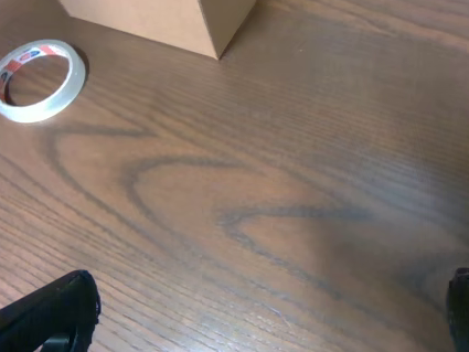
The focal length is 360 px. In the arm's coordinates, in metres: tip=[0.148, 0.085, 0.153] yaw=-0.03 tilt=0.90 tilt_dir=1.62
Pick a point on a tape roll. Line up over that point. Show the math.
Tape roll: pixel (28, 114)
Going straight down, the gripper lands at: (293, 328)
Error right in the image ≈ -0.244 m
Error up in the image ≈ 0.180 m
Image right, in the arm's axes = (cos(yaw), sin(yaw)) = (cos(-0.03), sin(-0.03)) = (1.000, -0.030)
Image up, in the arm's axes = (-sin(yaw), cos(yaw)) = (0.030, 1.000)
Move = error right × image right + error up × image up = -0.244 × (1.000, -0.030) + 0.180 × (0.030, 1.000) = (-0.239, 0.187) m
New position = tip + move = (0.148, 0.085) + (-0.239, 0.187) = (-0.091, 0.272) m
Distance to move = √((-0.239)² + 0.187²) = 0.303 m
Lined up to begin with (within 0.02 m)? 0.303 ≥ 0.02, so no
